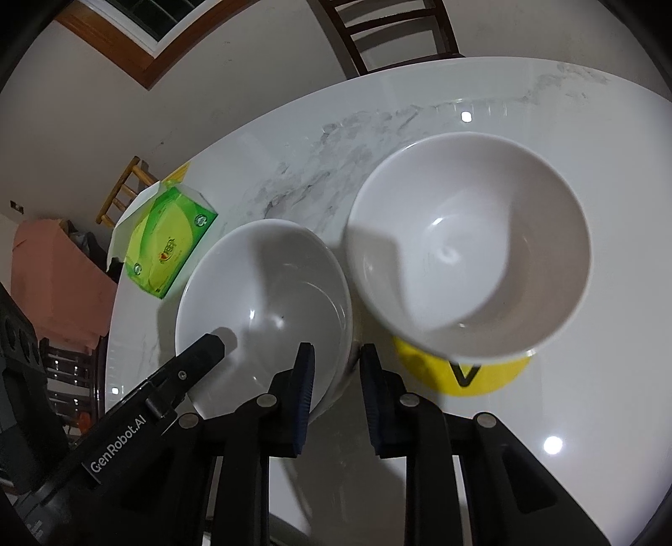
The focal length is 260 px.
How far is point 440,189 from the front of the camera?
134 mm

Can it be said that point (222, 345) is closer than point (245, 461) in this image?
No

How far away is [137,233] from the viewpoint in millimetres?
243

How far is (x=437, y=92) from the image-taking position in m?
0.205

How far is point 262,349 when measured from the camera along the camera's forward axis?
0.565ft

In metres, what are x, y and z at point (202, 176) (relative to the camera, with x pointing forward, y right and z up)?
(0.353, -0.216, 0.178)

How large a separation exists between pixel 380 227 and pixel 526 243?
0.091m

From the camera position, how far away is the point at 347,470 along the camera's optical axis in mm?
138

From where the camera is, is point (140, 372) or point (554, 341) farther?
point (140, 372)

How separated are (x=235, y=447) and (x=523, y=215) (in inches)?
6.66

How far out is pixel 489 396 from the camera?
119 mm

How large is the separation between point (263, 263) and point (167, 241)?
17.4cm

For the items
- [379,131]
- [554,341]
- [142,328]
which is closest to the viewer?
[554,341]

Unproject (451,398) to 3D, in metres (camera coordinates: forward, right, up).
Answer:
(0.129, 0.068, -0.065)

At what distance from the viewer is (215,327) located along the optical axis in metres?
0.159

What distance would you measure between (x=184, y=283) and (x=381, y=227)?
0.254 metres

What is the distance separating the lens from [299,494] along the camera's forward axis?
0.472ft

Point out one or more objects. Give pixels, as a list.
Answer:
- yellow round sticker (462, 370)
